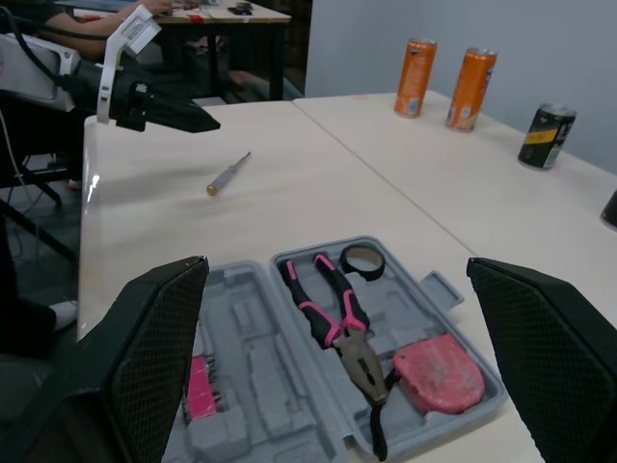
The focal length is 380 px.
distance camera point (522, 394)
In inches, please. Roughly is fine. It's 3 inches away.
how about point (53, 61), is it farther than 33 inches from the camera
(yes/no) No.
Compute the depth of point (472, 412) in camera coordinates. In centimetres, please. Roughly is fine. Its depth is about 25 centimetres.
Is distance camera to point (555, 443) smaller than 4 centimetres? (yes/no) No.
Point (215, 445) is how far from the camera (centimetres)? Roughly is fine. Its depth is about 22 centimetres.
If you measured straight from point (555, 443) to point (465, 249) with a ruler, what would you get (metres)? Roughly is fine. Looks like 0.37 metres.
